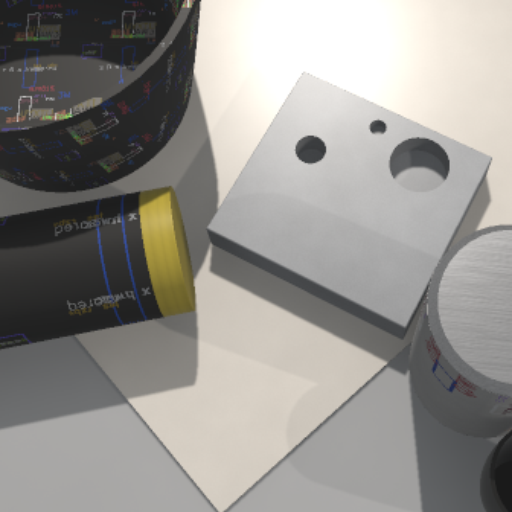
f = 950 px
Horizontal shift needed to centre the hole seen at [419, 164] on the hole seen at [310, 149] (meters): 0.059
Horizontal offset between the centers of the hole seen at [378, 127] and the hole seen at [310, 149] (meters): 0.039
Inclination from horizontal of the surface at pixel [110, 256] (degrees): 17
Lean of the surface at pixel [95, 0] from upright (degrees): 90
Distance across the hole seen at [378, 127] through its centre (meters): 0.009
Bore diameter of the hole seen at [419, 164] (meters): 0.032
